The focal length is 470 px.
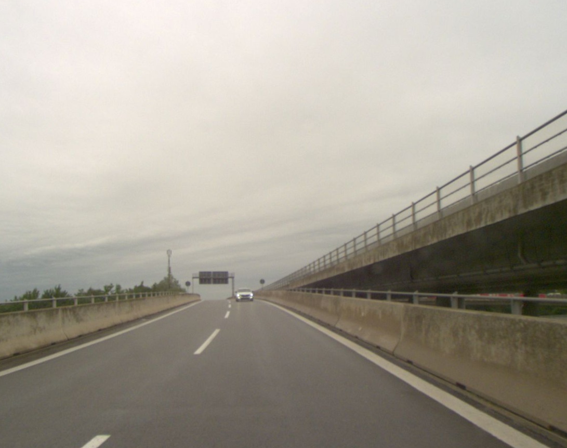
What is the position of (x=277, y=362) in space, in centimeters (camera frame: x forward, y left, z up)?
(974, 16, -295)

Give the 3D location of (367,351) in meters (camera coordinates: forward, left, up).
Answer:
(10.87, -1.91, -3.01)

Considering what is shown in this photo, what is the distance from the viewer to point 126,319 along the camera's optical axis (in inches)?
791

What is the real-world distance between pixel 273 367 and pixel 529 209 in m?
6.44

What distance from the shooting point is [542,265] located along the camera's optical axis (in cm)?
1341

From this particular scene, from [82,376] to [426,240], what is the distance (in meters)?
11.8

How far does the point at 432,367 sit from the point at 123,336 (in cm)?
1222

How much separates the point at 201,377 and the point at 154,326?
11.9 m

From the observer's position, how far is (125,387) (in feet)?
25.1

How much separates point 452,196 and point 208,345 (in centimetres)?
855

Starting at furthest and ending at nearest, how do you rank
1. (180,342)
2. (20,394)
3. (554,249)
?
(554,249) → (180,342) → (20,394)

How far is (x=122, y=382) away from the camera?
26.1 ft

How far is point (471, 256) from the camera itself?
19.8 meters

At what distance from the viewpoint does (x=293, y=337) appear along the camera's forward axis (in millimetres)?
14348

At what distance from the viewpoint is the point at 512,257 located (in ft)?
57.1

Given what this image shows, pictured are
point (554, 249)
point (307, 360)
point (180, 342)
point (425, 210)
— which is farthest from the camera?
point (425, 210)

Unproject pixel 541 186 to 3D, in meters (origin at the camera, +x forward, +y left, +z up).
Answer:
(10.28, -5.26, 0.69)

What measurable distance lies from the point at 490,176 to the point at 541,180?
220 centimetres

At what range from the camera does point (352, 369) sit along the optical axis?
873 cm

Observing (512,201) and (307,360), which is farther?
(512,201)

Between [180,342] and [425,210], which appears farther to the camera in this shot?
[425,210]

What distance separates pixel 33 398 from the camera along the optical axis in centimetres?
702

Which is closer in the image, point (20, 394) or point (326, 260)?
point (20, 394)
